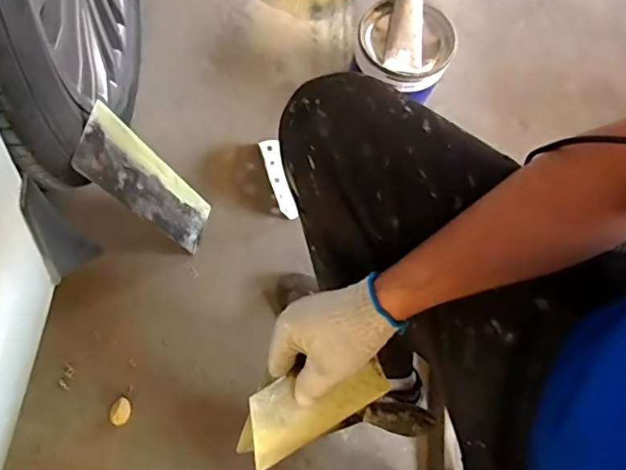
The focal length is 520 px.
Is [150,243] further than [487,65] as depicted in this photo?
No

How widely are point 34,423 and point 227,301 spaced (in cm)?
32.7

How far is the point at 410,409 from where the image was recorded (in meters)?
0.562

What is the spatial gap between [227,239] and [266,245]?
0.066 m

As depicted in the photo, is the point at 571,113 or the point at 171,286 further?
the point at 571,113

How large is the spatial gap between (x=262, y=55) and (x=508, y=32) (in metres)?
0.456

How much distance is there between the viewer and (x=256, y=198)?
33.90 inches

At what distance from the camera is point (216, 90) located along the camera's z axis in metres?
0.936

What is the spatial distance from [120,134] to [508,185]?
449mm

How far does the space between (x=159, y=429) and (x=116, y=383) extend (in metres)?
0.094

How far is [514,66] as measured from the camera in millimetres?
974

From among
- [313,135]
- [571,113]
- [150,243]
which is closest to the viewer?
[313,135]

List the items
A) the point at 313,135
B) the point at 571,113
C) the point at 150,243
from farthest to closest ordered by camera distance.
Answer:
the point at 571,113 > the point at 150,243 > the point at 313,135

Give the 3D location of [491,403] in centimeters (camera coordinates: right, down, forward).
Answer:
(14.7, 14.0, 45.8)

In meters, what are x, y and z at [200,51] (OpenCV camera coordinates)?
(-0.207, -0.335, 0.929)

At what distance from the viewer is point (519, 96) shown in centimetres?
95.6

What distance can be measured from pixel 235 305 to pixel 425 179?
18.31 inches

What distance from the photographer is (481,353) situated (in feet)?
1.524

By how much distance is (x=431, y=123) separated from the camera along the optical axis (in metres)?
0.458

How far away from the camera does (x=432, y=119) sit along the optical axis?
1.513ft

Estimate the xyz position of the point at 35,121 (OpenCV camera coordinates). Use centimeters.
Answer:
(-26.3, -10.7, 46.9)

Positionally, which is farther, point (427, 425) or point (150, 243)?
point (150, 243)

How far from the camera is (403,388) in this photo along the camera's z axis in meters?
0.706
